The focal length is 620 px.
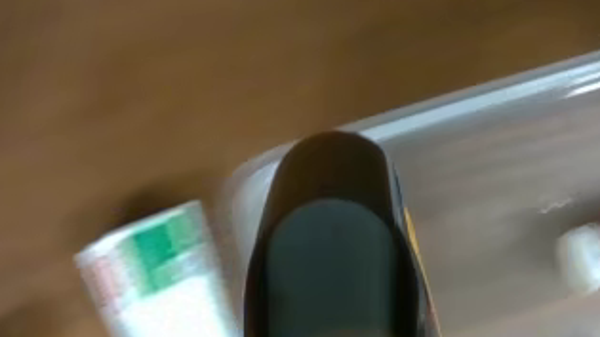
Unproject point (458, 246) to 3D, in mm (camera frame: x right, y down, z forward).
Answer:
(90, 44, 342)

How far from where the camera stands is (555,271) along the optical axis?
34.1 cm

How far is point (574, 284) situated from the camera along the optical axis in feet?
1.118

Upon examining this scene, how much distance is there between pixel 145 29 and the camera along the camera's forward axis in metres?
0.349

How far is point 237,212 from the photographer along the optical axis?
34.5 centimetres

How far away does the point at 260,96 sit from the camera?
1.138ft

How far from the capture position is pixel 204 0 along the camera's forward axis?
1.144 feet

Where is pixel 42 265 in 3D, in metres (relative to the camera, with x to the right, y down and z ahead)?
(-0.138, 0.053, 0.345)

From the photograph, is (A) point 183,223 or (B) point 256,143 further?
(B) point 256,143

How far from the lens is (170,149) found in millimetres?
346

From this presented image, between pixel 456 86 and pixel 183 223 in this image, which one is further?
pixel 456 86

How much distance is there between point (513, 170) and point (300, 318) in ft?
0.921

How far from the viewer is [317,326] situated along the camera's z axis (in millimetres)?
89

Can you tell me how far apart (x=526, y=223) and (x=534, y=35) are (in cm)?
10.8

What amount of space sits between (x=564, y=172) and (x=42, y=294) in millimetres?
297

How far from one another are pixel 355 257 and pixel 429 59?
267 millimetres

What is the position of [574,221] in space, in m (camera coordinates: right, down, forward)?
(0.158, 0.031, 0.342)

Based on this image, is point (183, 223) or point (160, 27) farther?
point (160, 27)

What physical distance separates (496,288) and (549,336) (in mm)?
42

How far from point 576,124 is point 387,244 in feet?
0.929

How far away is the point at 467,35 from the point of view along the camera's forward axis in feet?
1.138
